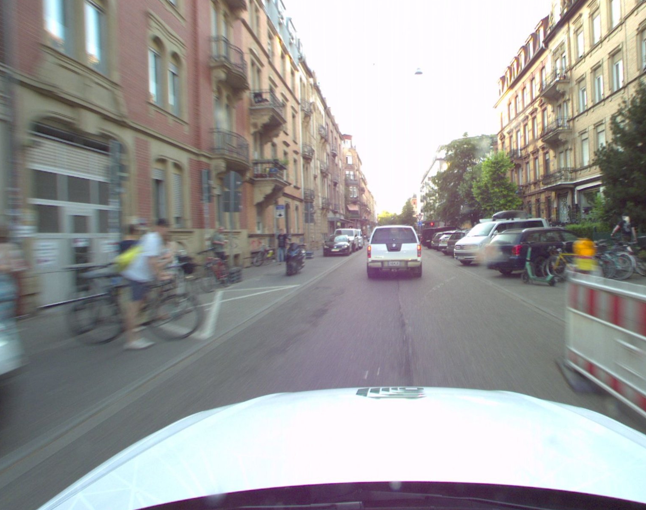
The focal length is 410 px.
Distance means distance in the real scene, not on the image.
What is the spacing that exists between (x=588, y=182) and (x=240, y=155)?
21932 mm

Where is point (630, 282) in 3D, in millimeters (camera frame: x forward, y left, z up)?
(3001, -2466, -228)

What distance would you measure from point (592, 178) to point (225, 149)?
21998 millimetres

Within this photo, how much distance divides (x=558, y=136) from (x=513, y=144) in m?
12.5

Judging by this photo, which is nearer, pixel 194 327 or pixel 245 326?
pixel 194 327

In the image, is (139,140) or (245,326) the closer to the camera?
(245,326)

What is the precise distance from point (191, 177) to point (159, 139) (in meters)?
2.07

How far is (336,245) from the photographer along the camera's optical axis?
2780 centimetres

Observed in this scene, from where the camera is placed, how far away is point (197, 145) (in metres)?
15.4

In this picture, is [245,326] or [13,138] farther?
[13,138]

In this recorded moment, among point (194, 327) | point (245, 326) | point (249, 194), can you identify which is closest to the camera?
point (194, 327)

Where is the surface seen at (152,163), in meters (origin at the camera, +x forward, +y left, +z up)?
(12.84, 4.89, 2.67)

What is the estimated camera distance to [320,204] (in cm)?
3981

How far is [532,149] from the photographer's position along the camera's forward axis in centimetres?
3458

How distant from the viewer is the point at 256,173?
21106mm

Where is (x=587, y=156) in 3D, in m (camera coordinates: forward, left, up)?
(25.06, -17.70, 6.47)

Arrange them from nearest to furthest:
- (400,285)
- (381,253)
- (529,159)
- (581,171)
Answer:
1. (400,285)
2. (381,253)
3. (581,171)
4. (529,159)

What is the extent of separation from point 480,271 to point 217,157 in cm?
1070

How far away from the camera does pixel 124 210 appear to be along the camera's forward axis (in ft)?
38.3

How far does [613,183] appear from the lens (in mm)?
15225

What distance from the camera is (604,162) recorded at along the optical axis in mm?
15053

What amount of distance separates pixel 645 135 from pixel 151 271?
56.2ft

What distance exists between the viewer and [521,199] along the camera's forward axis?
122 ft
